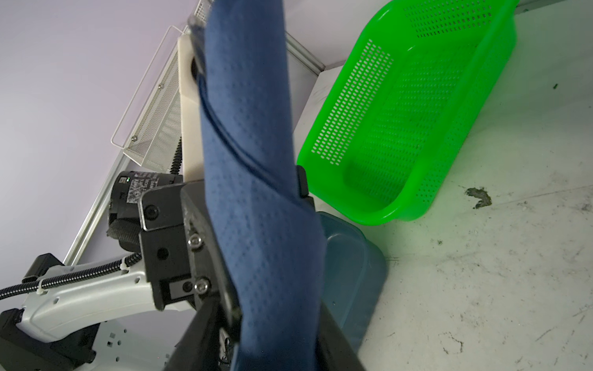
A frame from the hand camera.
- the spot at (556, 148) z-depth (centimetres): 33.9
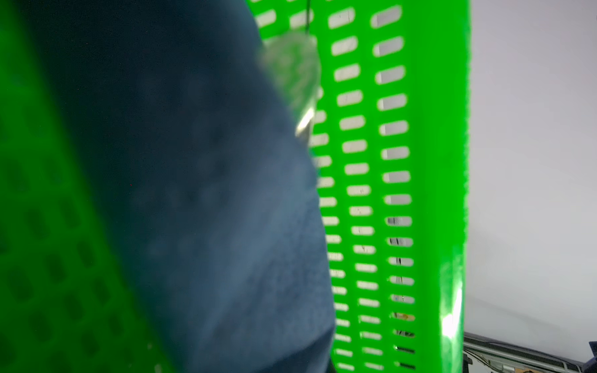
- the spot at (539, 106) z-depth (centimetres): 52.7
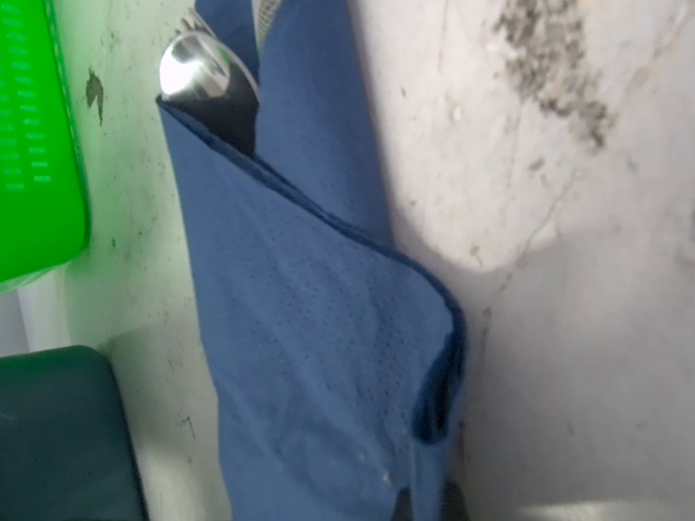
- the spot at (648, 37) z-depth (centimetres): 5.4
